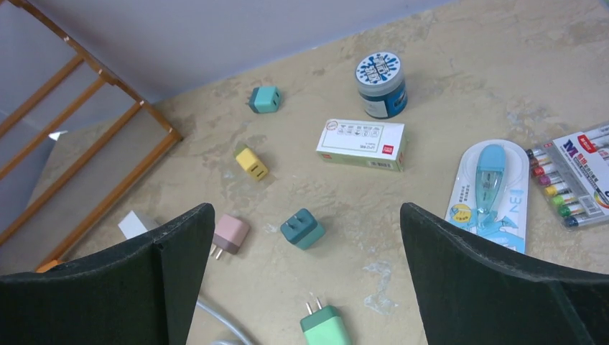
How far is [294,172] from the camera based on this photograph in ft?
1.54

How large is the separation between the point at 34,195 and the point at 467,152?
87.1 centimetres

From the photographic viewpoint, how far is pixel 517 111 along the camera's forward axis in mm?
389

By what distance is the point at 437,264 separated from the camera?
106mm

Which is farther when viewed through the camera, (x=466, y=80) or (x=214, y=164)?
(x=214, y=164)

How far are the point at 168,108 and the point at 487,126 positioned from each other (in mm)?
597

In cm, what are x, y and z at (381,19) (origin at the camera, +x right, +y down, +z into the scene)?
(12.6, -27.9, 54.7)

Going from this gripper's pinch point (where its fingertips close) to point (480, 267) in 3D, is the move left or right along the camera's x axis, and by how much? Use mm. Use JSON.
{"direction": "right", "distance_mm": 45}

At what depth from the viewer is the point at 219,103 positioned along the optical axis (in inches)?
23.94

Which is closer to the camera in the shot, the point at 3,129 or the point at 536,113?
the point at 536,113

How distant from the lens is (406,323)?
1.071 ft

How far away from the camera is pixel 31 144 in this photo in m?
0.47

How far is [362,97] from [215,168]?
0.27m

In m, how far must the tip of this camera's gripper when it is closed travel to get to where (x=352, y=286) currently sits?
0.25

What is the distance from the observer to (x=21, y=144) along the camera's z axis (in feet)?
1.84

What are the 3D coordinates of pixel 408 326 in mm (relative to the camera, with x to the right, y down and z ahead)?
(103, 156, 325)

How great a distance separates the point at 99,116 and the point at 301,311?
585 millimetres

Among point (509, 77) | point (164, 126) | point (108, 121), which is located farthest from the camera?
point (108, 121)

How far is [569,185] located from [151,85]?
727 mm

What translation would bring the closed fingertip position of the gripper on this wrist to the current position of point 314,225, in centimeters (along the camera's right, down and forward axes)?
(0.6, 4.2, 22.6)

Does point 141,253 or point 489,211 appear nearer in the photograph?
point 141,253

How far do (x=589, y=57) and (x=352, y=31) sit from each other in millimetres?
346

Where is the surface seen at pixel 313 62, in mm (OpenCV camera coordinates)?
(6, -210, 567)

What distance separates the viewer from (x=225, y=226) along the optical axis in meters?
0.43

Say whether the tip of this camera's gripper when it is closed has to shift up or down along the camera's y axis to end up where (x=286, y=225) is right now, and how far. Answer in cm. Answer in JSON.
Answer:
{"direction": "down", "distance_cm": 4.3}

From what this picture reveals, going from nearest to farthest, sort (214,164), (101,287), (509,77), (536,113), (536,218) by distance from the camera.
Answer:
(101,287) → (536,218) → (536,113) → (509,77) → (214,164)

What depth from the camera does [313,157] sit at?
18.47 inches
